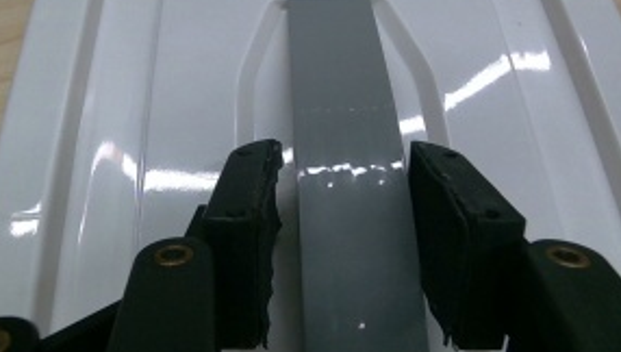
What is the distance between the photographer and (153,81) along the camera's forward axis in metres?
0.132

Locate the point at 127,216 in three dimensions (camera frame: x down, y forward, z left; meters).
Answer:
(0.010, 0.120, 0.047)

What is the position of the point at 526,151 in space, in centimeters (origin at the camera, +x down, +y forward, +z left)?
(-0.7, 13.0, -5.9)

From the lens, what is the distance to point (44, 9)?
135 millimetres

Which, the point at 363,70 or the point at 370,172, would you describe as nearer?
the point at 370,172

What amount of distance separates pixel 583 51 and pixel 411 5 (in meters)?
0.051

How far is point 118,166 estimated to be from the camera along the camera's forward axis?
123 mm

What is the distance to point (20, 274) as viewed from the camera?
0.363ft

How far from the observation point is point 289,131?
0.417ft

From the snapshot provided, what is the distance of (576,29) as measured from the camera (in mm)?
138

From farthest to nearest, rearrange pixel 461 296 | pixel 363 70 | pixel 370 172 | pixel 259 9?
pixel 259 9 > pixel 363 70 > pixel 370 172 > pixel 461 296

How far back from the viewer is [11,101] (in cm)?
12.3

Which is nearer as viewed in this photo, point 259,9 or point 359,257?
point 359,257

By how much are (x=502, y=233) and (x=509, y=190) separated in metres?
0.059

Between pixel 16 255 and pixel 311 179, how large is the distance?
0.074 meters

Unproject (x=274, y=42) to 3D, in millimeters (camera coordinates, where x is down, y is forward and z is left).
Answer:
(-39, 137, 11)

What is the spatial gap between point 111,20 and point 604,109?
14.4 centimetres

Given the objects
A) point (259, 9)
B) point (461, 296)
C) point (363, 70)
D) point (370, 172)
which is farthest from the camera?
point (259, 9)

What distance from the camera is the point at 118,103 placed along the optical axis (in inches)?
5.09

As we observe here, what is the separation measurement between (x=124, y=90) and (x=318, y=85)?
2.22 inches

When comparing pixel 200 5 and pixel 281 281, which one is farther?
pixel 200 5

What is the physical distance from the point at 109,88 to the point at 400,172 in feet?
0.282

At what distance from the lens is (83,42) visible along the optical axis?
0.435 feet
